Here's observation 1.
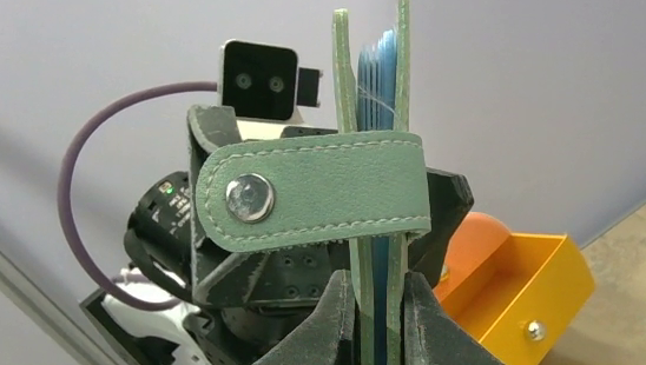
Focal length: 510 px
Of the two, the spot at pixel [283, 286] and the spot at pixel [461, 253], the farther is the spot at pixel [461, 253].
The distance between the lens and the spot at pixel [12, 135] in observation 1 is 0.716 meters.
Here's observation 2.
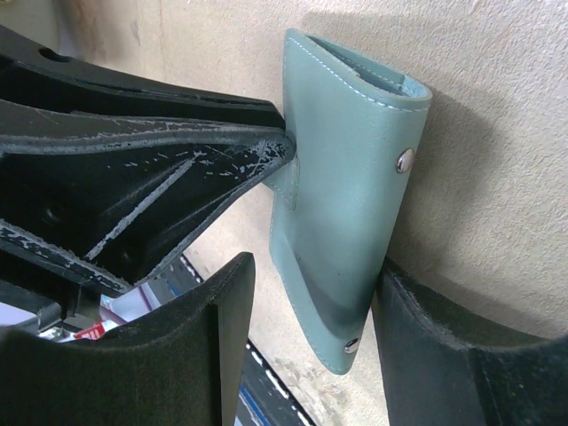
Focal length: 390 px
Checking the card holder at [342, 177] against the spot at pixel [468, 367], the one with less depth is the spot at pixel [468, 367].
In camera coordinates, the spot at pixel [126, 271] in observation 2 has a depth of 0.146 meters.
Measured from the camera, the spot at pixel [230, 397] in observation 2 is 0.108 meters away.
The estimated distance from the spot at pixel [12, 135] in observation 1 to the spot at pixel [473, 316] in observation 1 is 0.639 meters.
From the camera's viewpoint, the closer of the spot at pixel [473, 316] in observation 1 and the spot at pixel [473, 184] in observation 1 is the spot at pixel [473, 316] in observation 1.
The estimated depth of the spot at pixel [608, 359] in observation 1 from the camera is 0.567 meters.
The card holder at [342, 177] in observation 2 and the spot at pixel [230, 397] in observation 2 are 0.069 meters apart.
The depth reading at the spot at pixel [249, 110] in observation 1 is 0.299 meters.
